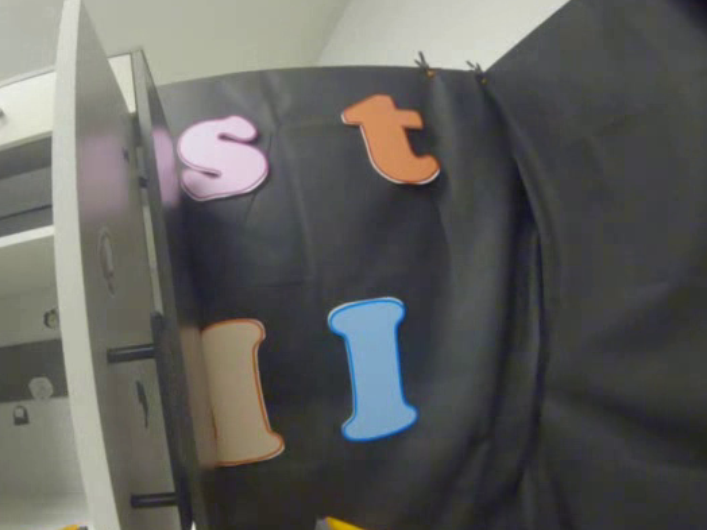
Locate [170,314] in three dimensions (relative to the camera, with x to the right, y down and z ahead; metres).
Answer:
(-0.196, 0.059, 0.435)

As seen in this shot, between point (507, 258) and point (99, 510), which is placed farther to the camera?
point (507, 258)

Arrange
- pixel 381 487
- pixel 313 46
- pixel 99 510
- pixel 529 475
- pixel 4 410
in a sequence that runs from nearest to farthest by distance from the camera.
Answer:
pixel 99 510
pixel 4 410
pixel 381 487
pixel 529 475
pixel 313 46

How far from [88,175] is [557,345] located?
0.993 metres

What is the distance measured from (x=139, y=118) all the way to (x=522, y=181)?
91.6 centimetres

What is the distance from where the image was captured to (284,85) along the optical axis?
1.039 metres

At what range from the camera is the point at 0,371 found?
23.72 inches

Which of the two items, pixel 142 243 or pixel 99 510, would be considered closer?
pixel 99 510

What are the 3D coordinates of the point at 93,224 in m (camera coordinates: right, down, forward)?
(-0.151, -0.034, 0.227)

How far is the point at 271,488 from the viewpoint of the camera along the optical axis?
2.489 feet

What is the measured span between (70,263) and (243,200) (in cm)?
73.0

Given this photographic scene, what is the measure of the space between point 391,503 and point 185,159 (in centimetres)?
97.3

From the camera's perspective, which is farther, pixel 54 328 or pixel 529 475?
pixel 529 475

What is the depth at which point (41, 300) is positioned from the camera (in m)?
0.673

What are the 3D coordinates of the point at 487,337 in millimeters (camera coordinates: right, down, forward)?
(306, 163, 931)

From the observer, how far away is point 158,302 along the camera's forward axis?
1.467 feet

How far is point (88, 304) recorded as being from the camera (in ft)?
0.622

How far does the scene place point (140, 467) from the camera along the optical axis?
222 millimetres

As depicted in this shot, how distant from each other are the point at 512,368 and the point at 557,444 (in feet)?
0.772

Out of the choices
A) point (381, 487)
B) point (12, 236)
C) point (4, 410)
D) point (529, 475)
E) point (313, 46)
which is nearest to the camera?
point (12, 236)

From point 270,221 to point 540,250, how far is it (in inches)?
25.82

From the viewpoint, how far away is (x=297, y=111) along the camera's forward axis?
1011mm

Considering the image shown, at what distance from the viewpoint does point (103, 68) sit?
326 millimetres
